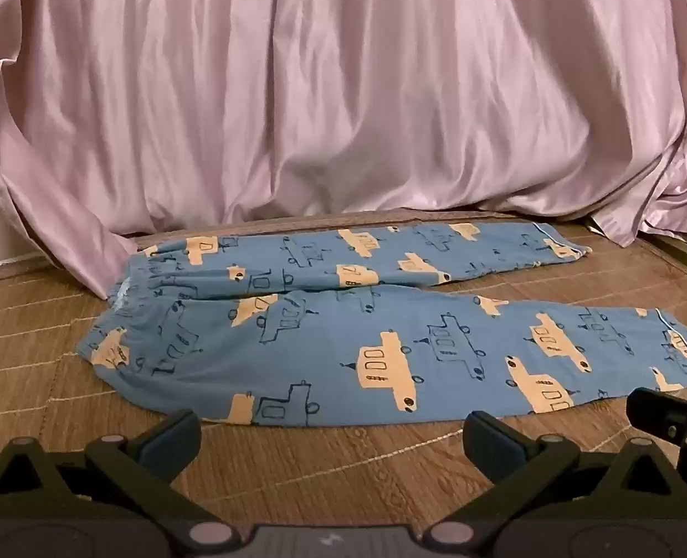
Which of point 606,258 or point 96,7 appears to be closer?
point 96,7

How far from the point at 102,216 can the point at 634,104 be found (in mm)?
892

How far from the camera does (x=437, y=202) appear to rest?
0.713 m

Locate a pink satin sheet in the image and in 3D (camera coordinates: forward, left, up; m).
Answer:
[328,86], at (0.560, 0.021, 0.290)

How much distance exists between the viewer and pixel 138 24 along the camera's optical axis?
1.449 ft

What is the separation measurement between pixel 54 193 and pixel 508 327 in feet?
1.639

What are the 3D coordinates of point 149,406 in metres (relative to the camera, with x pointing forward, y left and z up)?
(0.246, 0.134, -0.086)

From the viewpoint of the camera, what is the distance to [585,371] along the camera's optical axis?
30.0cm

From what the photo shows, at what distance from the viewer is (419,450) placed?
232mm

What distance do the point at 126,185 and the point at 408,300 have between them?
1.379ft

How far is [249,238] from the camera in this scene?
1.631ft

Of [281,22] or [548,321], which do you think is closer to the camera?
[548,321]

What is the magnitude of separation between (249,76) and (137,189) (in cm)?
24.3

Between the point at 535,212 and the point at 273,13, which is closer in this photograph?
the point at 273,13

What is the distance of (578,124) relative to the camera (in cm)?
62.8

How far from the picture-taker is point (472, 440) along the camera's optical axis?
4.70 inches

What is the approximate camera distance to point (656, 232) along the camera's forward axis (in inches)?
27.37

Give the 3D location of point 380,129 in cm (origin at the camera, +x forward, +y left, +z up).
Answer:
(62.0, -6.0, 24.1)
